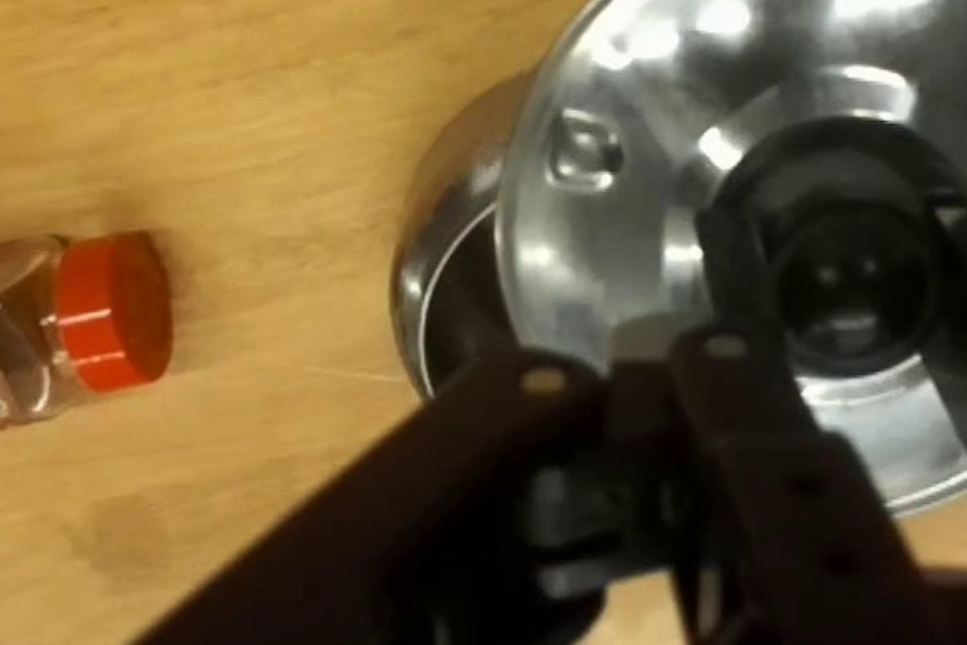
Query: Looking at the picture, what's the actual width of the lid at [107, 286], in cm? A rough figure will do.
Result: 3 centimetres wide.
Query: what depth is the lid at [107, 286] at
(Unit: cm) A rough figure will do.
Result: It's 34 centimetres away.
